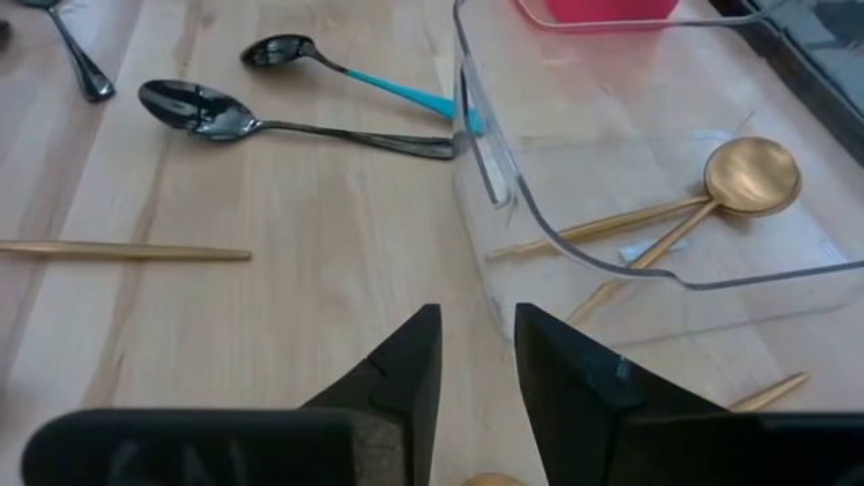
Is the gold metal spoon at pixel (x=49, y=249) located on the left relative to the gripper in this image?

Yes.

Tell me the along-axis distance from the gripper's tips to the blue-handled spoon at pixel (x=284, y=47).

The approach-axis offset between the TCP and the blue-handled spoon at pixel (x=284, y=47) is 0.255 meters.

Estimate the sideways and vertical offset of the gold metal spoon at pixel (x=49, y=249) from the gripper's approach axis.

To center the gold metal spoon at pixel (x=49, y=249) on the tool axis, the gripper moves 0.215 meters left and 0.027 meters down.

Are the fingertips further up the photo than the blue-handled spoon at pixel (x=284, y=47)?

No.

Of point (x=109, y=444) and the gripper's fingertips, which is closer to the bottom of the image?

Point (x=109, y=444) is closer to the bottom edge than the gripper's fingertips.

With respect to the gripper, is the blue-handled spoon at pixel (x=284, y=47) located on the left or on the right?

Relative to the gripper, the blue-handled spoon at pixel (x=284, y=47) is on the left.

